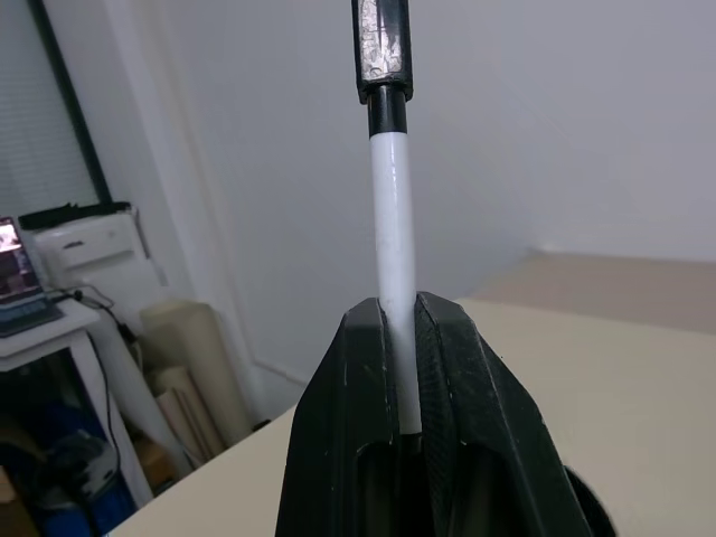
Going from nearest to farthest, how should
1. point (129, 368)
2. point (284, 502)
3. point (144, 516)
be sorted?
point (284, 502) → point (144, 516) → point (129, 368)

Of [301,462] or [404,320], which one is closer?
[301,462]

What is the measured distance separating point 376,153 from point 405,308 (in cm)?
3.5

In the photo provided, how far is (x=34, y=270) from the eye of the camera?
1.035 m

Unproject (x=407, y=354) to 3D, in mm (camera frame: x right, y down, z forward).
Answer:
(10, 17, 90)

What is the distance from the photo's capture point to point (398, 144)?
0.098 metres

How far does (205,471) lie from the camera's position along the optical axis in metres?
0.323

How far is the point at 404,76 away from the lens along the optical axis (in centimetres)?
9.9

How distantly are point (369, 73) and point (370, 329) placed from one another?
58mm

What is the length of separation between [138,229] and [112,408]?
61.6cm

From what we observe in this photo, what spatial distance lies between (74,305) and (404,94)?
1.125m

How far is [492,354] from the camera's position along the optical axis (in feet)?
0.241

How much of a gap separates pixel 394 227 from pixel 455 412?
44 mm

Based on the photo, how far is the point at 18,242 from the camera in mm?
1016

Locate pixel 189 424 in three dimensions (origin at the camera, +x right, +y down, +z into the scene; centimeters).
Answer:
(-47.6, 43.3, 122.9)

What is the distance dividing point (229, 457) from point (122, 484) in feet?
2.856

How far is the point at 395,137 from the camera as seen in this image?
9.8cm

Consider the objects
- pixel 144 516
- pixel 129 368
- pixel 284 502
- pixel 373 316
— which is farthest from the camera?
pixel 129 368

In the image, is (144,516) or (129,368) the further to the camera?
(129,368)

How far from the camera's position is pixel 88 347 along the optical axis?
0.903 meters

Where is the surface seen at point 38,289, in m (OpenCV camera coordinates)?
(-0.766, 0.044, 1.036)

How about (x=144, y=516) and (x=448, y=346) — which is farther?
(x=144, y=516)

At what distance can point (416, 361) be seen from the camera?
8.2 cm
